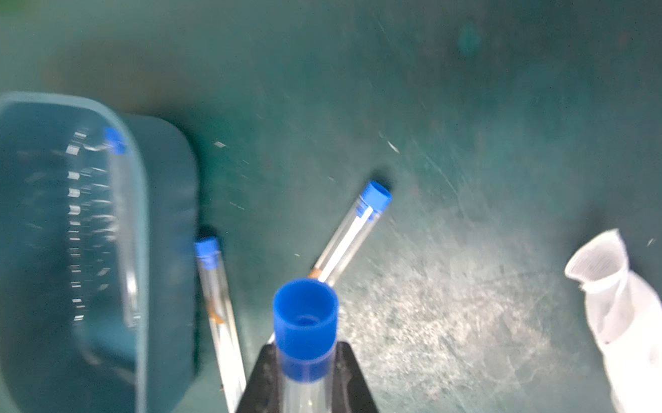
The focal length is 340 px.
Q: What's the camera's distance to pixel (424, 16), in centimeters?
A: 18.8 cm
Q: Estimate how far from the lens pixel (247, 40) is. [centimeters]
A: 21.9 cm
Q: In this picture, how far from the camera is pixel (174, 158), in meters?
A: 0.217 m
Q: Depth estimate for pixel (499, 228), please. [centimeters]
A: 19.8 cm
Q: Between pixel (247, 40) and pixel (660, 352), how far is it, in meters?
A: 0.270 m
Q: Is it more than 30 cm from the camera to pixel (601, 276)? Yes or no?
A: no
